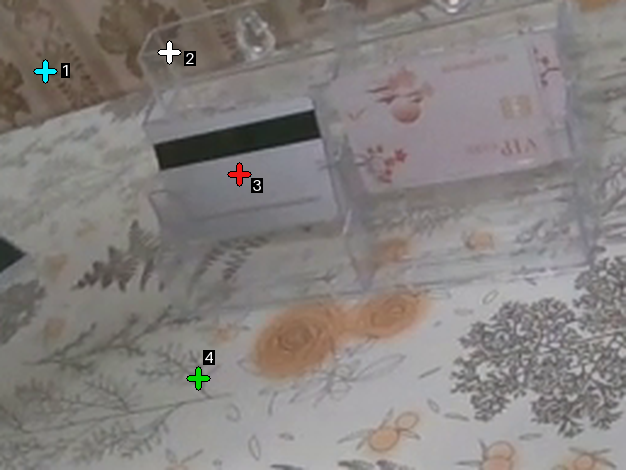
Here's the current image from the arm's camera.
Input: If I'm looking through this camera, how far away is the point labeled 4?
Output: 42.2 cm
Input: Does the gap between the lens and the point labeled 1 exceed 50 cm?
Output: yes
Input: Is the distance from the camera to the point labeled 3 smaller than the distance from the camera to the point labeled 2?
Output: yes
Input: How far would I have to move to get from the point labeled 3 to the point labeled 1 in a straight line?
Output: 34.9 cm
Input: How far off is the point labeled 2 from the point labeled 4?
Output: 33.9 cm
